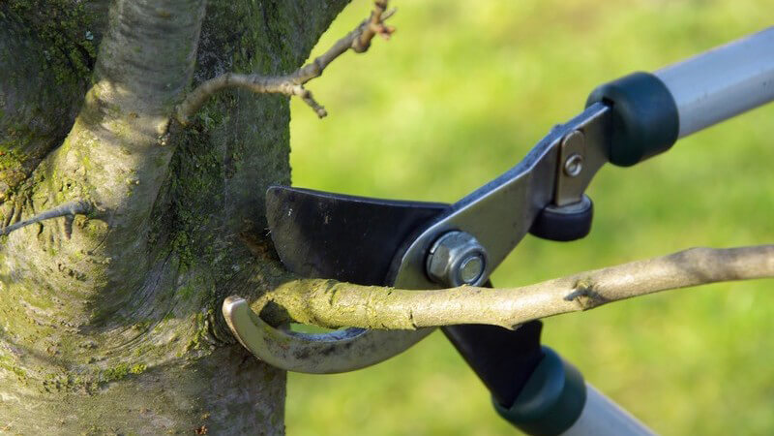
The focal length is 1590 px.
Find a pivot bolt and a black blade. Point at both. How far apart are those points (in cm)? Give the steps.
Pivot bolt: at (457, 260), depth ≈ 58.7 cm
Black blade: at (342, 233), depth ≈ 56.7 cm
Gap in the image plane ≈ 4.3 cm
Depth gap = 58.7 - 56.7 = 2.0 cm
Straight-line distance = √(gap in the image plane² + depth gap²) = √(4.3² + 2.0²) = 4.7 cm
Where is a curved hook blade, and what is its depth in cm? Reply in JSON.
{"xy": [313, 344], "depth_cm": 54.6}
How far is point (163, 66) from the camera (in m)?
0.478
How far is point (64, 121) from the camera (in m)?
0.510
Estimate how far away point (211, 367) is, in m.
0.538
